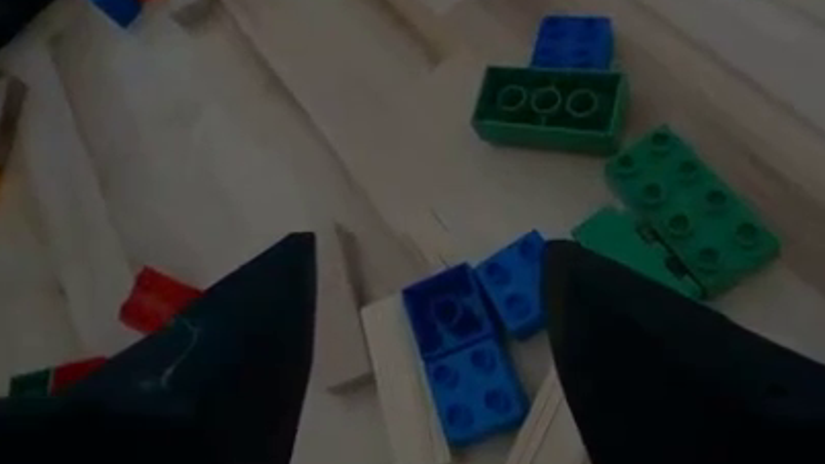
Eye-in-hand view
From the gripper's perspective, how far above or below its aim is the long tan wooden block at (419, 448) in inches? Number only. Positive means up. -5.9
Q: lateral offset of the small square blue studded brick at (575, 37) from the end effector's fingertips. (Unit: inches) Number only. Use signs: + is left. -3.2
Along the approach direction, how far is the small square blue studded brick at (575, 37) past the fingertips in inches? Number only. 8.4
Compute the distance along the gripper's forward axis from the finger tips to the long tan wooden block at (419, 448). (Unit: inches) Number only. 4.3
